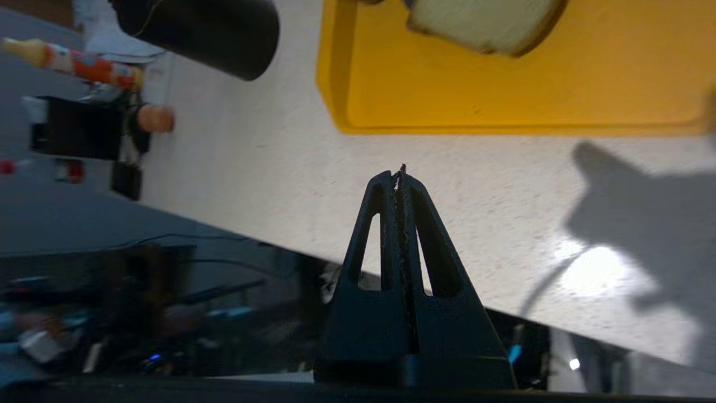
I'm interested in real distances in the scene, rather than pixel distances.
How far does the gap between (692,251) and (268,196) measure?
0.500 m

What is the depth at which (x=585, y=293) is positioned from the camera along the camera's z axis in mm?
308

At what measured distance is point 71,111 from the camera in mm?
885

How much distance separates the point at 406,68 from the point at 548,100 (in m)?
0.163

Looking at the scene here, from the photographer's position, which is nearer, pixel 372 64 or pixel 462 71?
pixel 462 71

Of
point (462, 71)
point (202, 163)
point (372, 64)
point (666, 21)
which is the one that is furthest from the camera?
point (202, 163)

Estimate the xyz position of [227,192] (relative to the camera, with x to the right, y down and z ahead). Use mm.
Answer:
(-238, -19, 644)

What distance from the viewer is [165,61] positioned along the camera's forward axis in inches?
31.75

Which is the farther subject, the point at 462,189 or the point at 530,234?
the point at 462,189

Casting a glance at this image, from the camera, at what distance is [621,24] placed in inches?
11.58

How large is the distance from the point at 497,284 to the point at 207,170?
56.0cm

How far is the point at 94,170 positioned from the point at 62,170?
69 millimetres

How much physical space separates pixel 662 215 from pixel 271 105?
0.506 metres

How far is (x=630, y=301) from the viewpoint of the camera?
28.9 cm

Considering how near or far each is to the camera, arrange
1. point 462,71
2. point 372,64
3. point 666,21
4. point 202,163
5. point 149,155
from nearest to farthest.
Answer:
point 666,21 → point 462,71 → point 372,64 → point 202,163 → point 149,155

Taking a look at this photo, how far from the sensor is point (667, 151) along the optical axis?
277mm

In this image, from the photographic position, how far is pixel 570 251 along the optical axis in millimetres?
316

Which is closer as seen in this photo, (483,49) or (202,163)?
(483,49)

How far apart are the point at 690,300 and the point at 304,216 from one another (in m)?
0.418

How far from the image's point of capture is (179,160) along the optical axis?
75.5 centimetres

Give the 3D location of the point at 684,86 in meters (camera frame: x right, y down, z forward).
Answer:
(0.243, -0.088, 0.270)

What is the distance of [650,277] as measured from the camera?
282mm

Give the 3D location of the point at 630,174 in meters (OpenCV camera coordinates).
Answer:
(0.218, -0.023, 0.290)
